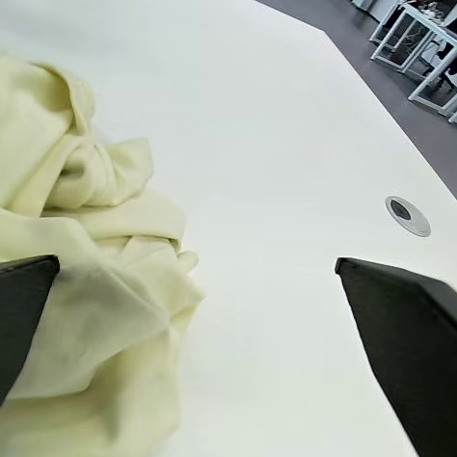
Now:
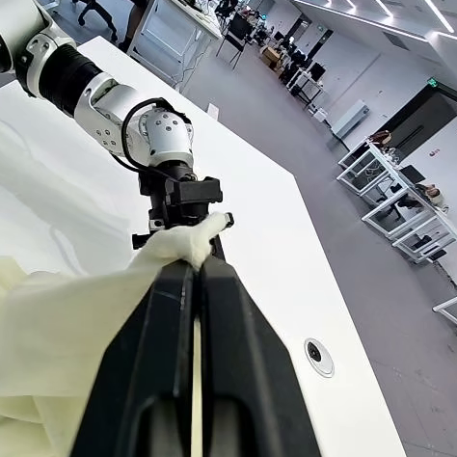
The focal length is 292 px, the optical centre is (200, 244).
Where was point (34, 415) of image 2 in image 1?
hidden
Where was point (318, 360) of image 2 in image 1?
[407, 218]
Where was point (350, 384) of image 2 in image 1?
[454, 241]
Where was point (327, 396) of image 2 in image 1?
[429, 257]
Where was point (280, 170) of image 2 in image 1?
[306, 28]
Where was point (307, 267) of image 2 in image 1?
[367, 124]
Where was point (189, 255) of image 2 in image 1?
moved
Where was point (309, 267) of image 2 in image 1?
[370, 124]
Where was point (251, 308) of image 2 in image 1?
on the gripper
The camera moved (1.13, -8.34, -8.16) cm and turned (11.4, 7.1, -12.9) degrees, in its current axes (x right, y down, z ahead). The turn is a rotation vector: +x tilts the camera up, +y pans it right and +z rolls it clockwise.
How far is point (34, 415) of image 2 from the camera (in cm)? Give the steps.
Same point in image 1: hidden, so can't triangulate
Depth by eye ~ 19.6 cm
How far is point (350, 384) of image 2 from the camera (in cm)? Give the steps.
Same point in image 1: (454, 241)
Lens distortion: small
Without the rotation = (454, 241) rotated by (-11.4, -7.1, 12.9) degrees = (392, 347)
Shift in x = 392 - 350 = 42 px
Pixels from centre = 392 - 200 = 192 px
Depth = (focal length * move right - pixels from centre * move ahead) / shift = (292 * 1.13 - 192 * (-8.16)) / 42 = (329.96 - (-1566.72)) / 42 = 1896.68 / 42 = 45.2 cm
